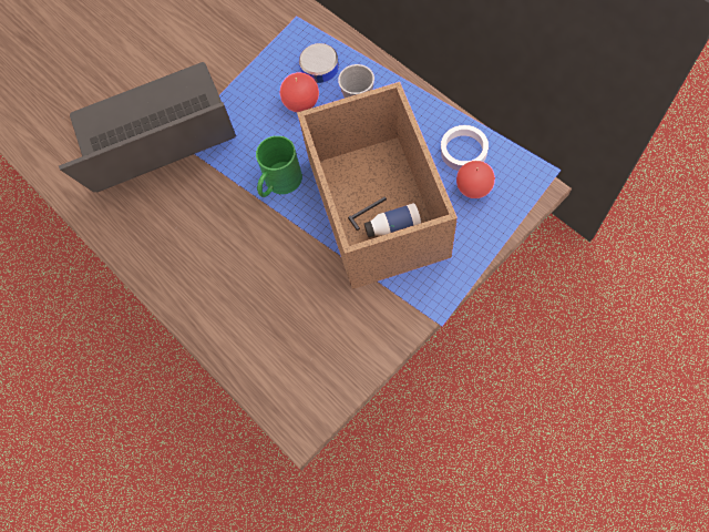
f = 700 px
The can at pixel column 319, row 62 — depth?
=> 1.50 m
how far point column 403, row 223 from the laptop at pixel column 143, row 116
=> 0.62 m
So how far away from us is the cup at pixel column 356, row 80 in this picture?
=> 1.46 m
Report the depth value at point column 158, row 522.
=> 1.96 m
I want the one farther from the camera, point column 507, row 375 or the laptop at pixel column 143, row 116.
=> point column 507, row 375
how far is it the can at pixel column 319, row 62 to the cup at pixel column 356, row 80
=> 0.10 m
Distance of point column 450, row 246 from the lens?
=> 1.29 m
